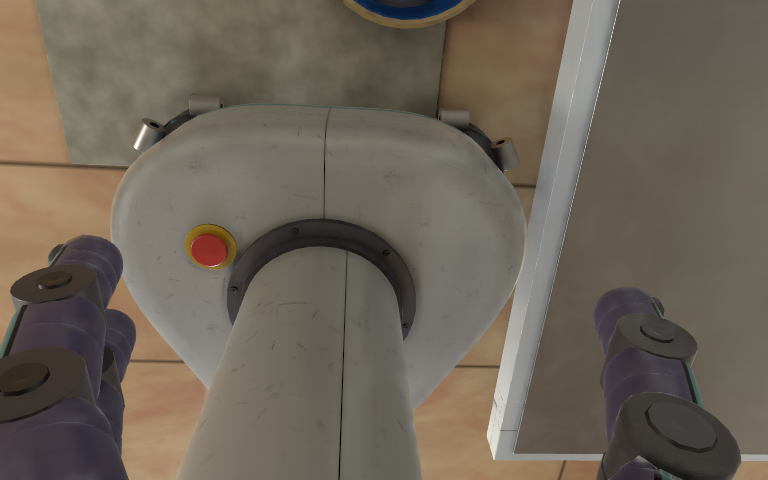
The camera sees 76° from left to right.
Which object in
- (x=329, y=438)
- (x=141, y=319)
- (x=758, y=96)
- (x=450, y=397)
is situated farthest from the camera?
(x=450, y=397)

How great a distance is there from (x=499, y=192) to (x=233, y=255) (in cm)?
25.6

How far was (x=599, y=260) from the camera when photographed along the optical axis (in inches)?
23.66

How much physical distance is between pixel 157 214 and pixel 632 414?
0.45 metres

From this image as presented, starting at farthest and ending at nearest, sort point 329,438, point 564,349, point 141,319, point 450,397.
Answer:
point 450,397 → point 141,319 → point 564,349 → point 329,438

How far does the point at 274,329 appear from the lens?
1.105 ft

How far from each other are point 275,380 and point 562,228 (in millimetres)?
416

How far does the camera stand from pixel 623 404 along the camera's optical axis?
0.07 m

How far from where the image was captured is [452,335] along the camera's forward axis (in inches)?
20.49

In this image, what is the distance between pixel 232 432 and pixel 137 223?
0.868 feet

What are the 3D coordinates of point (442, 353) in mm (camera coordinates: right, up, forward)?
(63, -122, 530)

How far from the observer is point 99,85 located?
2.083 feet

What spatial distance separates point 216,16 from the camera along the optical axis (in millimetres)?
607

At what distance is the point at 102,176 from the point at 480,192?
1.777 ft

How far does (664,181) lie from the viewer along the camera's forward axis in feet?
1.84

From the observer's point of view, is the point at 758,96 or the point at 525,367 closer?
the point at 758,96

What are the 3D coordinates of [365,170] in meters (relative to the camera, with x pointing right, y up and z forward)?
(-0.016, 0.062, 0.437)

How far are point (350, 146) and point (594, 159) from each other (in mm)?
288

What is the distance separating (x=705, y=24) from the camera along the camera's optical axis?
1.617 feet

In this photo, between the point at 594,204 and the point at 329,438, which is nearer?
the point at 329,438

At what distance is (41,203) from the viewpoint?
2.308 ft

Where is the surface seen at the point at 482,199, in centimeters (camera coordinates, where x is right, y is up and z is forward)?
(9.1, 3.8, 45.6)

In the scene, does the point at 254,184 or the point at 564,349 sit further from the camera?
the point at 564,349
